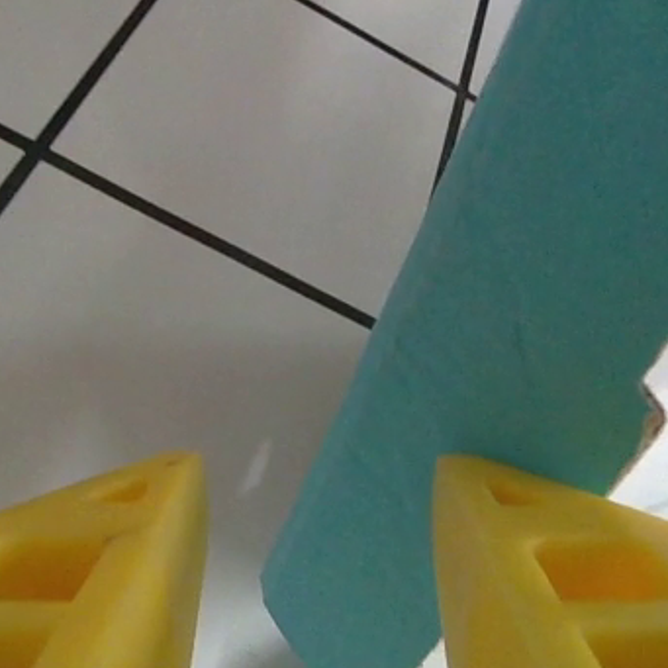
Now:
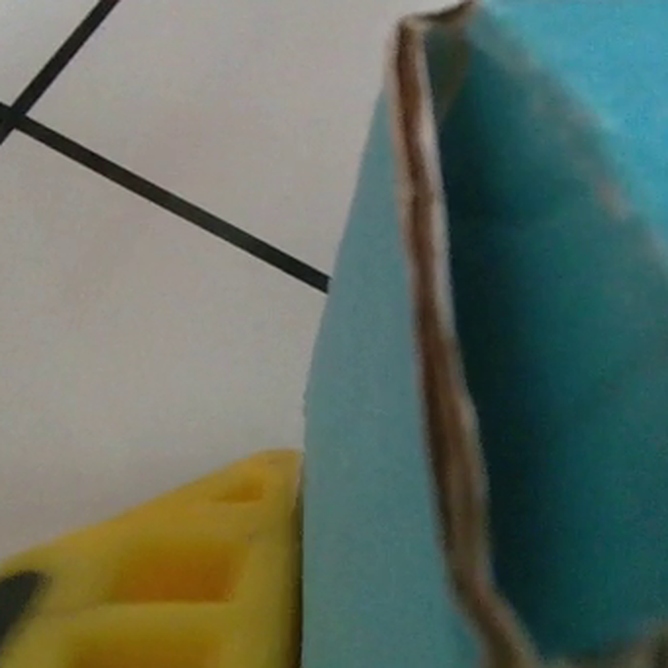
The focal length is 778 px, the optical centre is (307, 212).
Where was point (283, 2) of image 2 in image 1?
[251, 64]
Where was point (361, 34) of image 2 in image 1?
[315, 93]
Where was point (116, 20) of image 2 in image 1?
[116, 70]
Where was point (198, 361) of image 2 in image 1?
[226, 358]
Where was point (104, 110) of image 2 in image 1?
[117, 146]
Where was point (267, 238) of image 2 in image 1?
[266, 256]
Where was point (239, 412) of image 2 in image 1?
[265, 399]
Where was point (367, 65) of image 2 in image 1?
[324, 118]
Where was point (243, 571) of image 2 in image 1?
on the gripper
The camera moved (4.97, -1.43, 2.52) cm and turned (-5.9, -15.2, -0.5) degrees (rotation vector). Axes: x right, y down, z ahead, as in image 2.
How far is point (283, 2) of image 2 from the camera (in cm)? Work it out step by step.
In image 1: (251, 64)
Lens distortion: small
Without the rotation = (251, 64) rotated by (5.9, 15.2, 0.5) degrees = (463, -24)
Disparity in x = 463 - 283 = 180 px
Pixels from centre = 463 - 307 = 156 px
Depth = (focal length * move right - pixels from centre * move ahead) / disparity = (778 * 4.97 - 156 * 2.52) / 180 = (3866.66 - 393.12) / 180 = 3473.54 / 180 = 19.3 cm
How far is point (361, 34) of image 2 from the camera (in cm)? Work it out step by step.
In image 1: (315, 93)
Lens distortion: small
Without the rotation = (315, 93) rotated by (5.9, 15.2, 0.5) degrees = (531, 3)
Disparity in x = 531 - 361 = 170 px
Pixels from centre = 531 - 307 = 224 px
Depth = (focal length * move right - pixels from centre * move ahead) / disparity = (778 * 4.97 - 224 * 2.52) / 170 = (3866.66 - 564.48) / 170 = 3302.18 / 170 = 19.4 cm
